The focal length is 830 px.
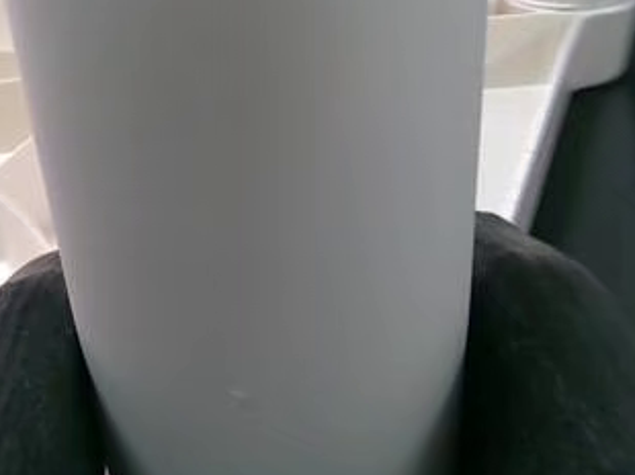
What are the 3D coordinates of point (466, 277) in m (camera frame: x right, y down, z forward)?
(0.011, 0.003, 0.068)

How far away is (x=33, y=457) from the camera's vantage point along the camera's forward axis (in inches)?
2.34

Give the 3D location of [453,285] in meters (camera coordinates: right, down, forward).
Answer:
(0.010, 0.004, 0.067)

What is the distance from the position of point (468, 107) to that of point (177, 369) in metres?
0.029

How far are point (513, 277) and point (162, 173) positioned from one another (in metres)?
0.033

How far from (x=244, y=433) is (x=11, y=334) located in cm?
2.2

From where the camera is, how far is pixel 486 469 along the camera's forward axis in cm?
7.3

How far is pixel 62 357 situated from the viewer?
2.66 inches

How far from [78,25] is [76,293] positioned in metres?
0.022

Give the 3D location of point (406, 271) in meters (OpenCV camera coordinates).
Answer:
(0.006, 0.002, 0.063)

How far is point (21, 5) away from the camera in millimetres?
58

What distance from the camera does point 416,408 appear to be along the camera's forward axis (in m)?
0.069

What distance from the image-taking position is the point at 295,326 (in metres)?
0.061

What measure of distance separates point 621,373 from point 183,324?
3.2 cm

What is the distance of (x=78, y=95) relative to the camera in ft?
0.186

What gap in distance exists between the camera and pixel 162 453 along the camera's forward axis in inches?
2.65

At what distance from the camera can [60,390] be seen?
0.065m
